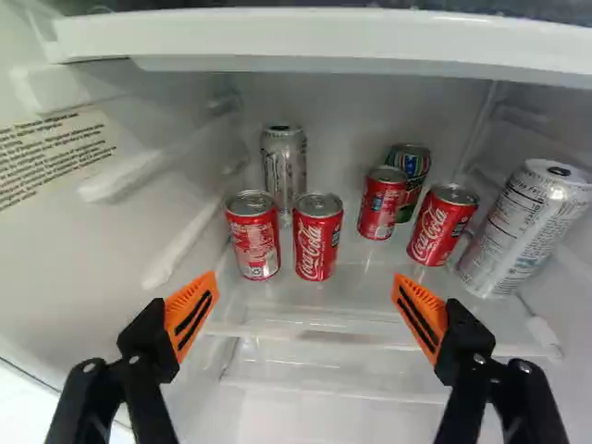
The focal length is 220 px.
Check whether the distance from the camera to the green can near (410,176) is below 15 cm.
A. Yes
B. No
B

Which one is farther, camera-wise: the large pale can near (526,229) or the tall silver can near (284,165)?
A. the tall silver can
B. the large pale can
A

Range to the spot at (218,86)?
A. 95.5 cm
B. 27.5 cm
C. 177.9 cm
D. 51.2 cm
B

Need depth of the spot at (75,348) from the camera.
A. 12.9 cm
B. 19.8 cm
A

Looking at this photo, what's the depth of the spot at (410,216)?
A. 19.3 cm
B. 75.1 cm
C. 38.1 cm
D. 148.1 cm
C

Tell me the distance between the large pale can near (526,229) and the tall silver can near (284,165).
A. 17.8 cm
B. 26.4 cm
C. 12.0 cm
B

